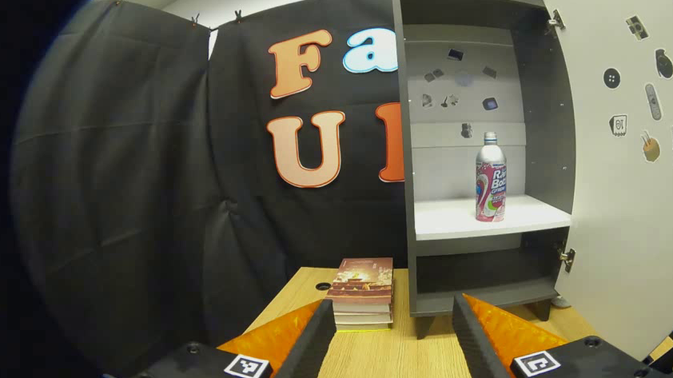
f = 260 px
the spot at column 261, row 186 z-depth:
107 cm
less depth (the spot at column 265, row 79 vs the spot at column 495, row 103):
The spot at column 495, row 103
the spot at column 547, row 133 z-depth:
47 cm
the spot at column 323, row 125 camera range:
93 cm
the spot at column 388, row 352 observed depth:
49 cm
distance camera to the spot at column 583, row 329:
31 cm
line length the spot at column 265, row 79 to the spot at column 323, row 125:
36 cm
